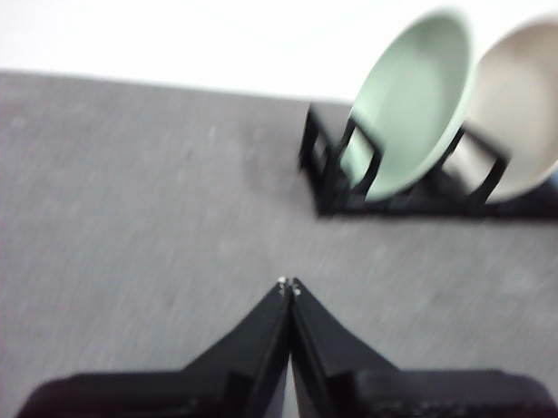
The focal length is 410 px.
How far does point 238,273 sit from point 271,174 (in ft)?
0.647

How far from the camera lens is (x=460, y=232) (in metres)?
0.469

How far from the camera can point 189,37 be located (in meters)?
0.685

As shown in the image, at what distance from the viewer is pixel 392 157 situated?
457mm

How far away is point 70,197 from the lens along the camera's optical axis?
1.368 feet

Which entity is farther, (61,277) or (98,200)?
(98,200)

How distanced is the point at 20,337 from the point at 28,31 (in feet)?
1.821

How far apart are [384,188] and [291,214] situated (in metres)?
0.103

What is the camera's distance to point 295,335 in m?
0.105

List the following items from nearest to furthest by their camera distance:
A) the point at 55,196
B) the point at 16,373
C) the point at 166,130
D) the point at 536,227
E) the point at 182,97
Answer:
1. the point at 16,373
2. the point at 55,196
3. the point at 536,227
4. the point at 166,130
5. the point at 182,97

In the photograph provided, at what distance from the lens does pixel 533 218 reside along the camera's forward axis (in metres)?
0.509

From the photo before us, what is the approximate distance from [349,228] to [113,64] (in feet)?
1.626

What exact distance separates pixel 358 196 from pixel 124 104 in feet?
1.371

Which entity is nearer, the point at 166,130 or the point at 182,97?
the point at 166,130

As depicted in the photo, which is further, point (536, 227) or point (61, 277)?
point (536, 227)

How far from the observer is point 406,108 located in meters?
0.461

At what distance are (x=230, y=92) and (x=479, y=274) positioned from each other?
0.522 meters

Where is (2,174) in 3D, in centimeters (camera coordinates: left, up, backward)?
(28.5, 3.6, -43.3)

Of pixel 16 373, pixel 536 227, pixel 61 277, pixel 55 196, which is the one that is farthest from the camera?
pixel 536 227

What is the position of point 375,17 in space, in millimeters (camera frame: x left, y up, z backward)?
(-169, 338, -726)

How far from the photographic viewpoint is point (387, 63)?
0.488m

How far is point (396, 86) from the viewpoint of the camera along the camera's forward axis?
481mm

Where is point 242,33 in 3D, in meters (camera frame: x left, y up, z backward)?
(0.061, 0.296, -0.697)
